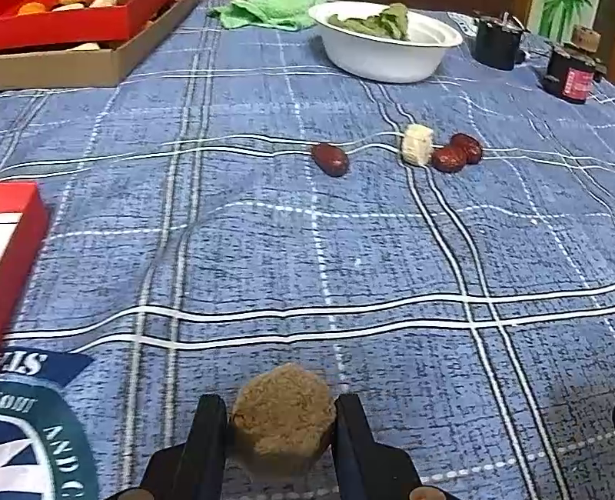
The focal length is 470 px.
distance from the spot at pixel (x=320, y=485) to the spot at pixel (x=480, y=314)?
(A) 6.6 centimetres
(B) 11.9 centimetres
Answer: (B) 11.9 centimetres
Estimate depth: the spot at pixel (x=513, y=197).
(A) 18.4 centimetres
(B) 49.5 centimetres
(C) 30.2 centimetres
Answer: (C) 30.2 centimetres
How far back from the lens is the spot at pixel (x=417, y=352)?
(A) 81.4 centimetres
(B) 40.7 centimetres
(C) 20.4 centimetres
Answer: (C) 20.4 centimetres
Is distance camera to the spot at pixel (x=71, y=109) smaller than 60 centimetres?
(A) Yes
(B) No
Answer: (A) Yes
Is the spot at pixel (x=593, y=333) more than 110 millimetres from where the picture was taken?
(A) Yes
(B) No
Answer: (A) Yes
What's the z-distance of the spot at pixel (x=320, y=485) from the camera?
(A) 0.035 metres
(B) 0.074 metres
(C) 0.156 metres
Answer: (C) 0.156 metres
